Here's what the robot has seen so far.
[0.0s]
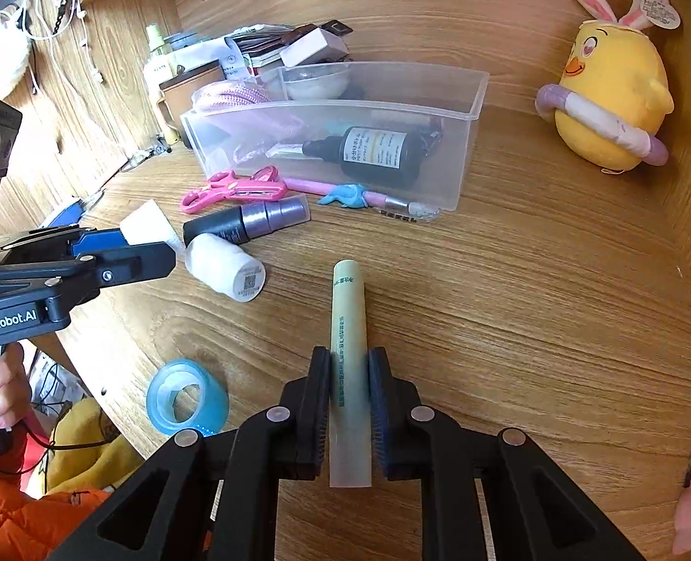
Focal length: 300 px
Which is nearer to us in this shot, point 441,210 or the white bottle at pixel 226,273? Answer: white bottle at pixel 226,273
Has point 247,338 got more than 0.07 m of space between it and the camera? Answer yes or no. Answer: Yes
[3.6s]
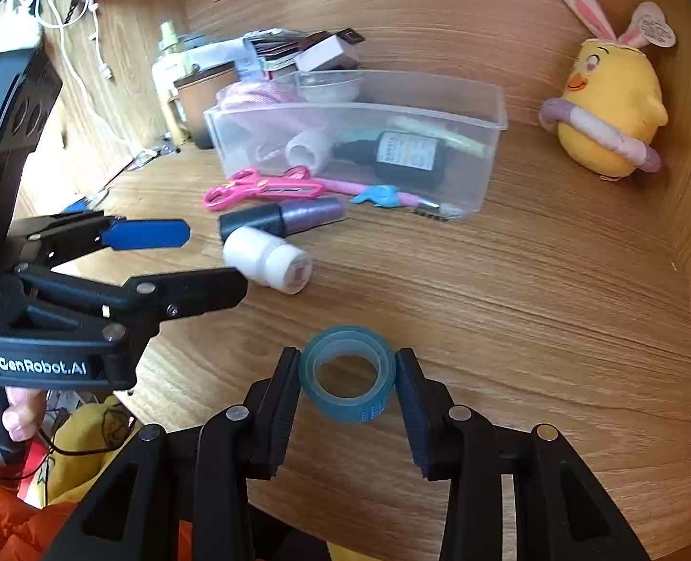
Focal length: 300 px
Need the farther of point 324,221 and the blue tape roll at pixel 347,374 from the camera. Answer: point 324,221
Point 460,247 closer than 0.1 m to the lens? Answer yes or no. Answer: No
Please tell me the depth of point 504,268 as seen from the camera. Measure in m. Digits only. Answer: 0.168
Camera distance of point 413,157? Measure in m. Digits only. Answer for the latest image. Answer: 0.196
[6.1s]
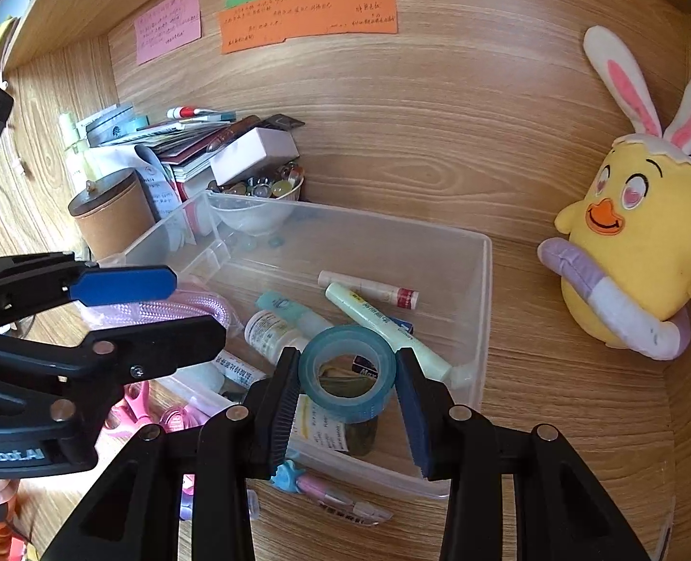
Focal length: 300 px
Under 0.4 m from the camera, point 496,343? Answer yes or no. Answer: Yes
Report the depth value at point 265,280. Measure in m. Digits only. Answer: 0.270
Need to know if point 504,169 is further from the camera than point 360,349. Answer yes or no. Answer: Yes
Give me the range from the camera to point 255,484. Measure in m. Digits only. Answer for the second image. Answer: 0.102
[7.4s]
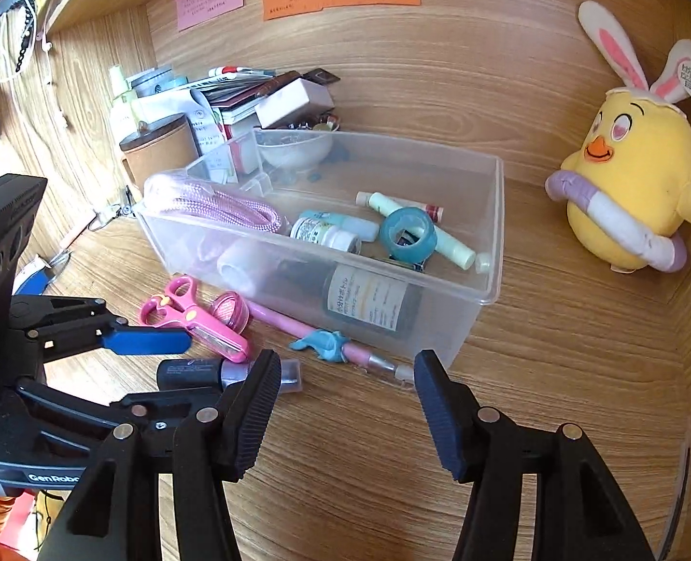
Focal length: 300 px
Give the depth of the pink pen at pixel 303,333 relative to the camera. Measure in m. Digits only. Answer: 0.184
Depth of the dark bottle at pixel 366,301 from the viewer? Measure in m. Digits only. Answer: 0.150
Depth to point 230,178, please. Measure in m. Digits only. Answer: 0.282
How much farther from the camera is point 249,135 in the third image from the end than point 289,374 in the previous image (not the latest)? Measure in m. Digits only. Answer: 0.139
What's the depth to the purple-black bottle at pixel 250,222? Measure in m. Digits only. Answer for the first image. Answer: 0.187
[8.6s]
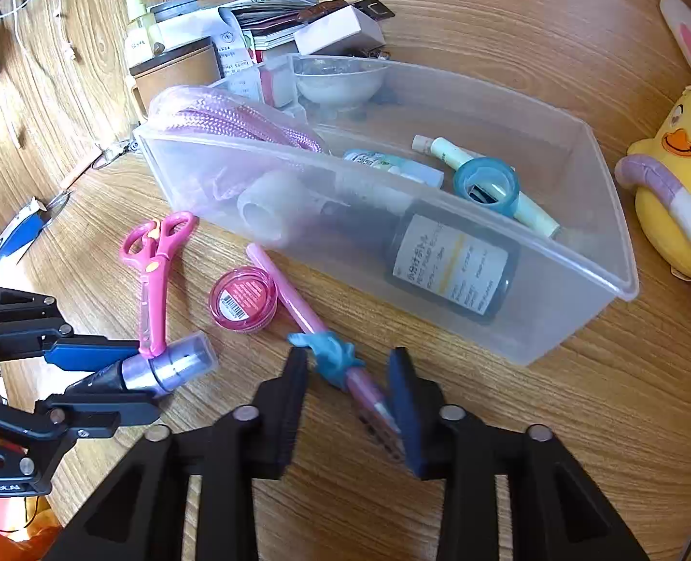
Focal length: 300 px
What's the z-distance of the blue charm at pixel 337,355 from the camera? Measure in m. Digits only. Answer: 0.120
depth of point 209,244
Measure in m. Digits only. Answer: 0.179
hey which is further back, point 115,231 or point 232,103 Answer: point 115,231
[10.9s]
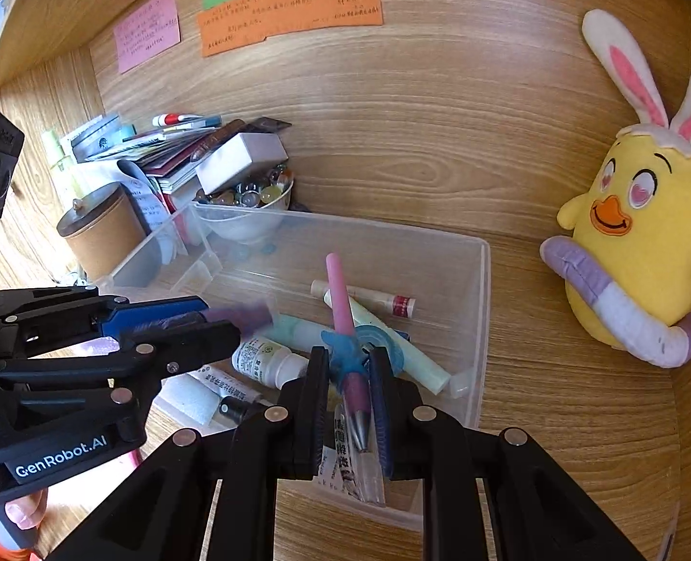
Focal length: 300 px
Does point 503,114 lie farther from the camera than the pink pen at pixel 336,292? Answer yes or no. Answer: Yes
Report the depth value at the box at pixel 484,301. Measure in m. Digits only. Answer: 0.139
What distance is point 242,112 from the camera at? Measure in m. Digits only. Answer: 0.290
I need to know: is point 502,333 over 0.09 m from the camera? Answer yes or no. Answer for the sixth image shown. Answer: Yes
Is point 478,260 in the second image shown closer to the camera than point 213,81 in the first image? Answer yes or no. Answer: Yes
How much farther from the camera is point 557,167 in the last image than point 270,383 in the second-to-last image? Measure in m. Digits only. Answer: 0.130
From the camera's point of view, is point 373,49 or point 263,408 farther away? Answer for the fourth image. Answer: point 373,49
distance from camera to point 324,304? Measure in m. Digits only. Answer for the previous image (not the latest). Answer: 0.148
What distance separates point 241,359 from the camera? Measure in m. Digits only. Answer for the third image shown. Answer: 0.189
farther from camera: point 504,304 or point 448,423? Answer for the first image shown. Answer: point 504,304
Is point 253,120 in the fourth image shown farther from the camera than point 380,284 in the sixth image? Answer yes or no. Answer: Yes
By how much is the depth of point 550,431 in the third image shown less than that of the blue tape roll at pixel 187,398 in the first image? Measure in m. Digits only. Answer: 0.069
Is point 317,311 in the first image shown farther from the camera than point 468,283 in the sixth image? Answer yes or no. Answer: No
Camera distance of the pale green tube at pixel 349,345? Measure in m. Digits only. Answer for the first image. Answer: 0.119
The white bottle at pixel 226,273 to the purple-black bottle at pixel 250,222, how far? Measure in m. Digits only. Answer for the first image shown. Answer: 0.051
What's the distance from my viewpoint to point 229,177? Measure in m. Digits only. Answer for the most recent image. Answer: 0.263
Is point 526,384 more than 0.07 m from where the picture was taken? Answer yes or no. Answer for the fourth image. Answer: Yes
